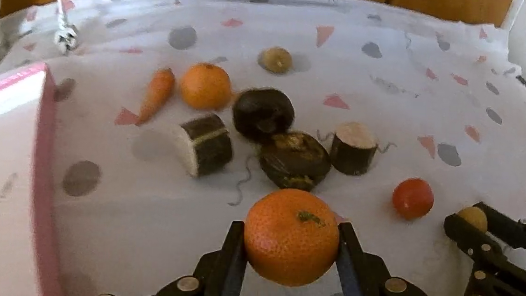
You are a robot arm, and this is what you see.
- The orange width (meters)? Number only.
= 0.04
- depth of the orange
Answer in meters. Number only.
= 0.10
